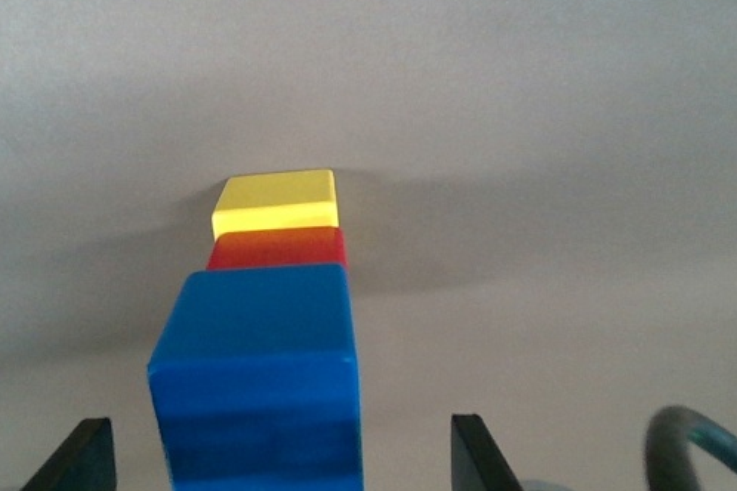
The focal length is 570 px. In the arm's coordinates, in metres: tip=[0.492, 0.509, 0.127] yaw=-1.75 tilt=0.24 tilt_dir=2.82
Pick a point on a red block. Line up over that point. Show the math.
Red block: at (277, 250)
Spot straight below the gripper: (282, 425)
Gap right in the picture ~ -0.006 m
Gap up in the picture ~ 0.028 m
Picture right, in the arm's axes = (cos(yaw), sin(yaw)) = (cos(-1.75), sin(-1.75)) = (-0.178, -0.984)
Picture up, in the arm's axes = (-sin(yaw), cos(yaw)) = (0.984, -0.178)
Move = gap right * picture right + gap up * picture up = -0.006 * (-0.178, -0.984) + 0.028 * (0.984, -0.178) = (0.029, 0.001) m
Target = tip + move = (0.492, 0.509) + (0.029, 0.001) = (0.521, 0.510) m
Length of the move = sqrt(0.029**2 + 0.001**2) = 0.029 m
Lined up already (within 0.02 m)? 0.029 >= 0.02, so no
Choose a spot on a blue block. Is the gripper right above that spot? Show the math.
Blue block: at (261, 392)
Spot straight below the gripper: (282, 425)
Gap right in the picture ~ -0.003 m
Gap up in the picture ~ 0.026 m
Picture right, in the arm's axes = (cos(yaw), sin(yaw)) = (cos(-1.75), sin(-1.75)) = (-0.178, -0.984)
Picture up, in the arm's axes = (-sin(yaw), cos(yaw)) = (0.984, -0.178)
Move = gap right * picture right + gap up * picture up = -0.003 * (-0.178, -0.984) + 0.026 * (0.984, -0.178) = (0.026, -0.002) m
Target = tip + move = (0.492, 0.509) + (0.026, -0.002) = (0.518, 0.507) m
Length of the move = sqrt(0.026**2 + (-0.002)**2) = 0.026 m
Lined up (within 0.02 m)? 0.026 >= 0.02, so no
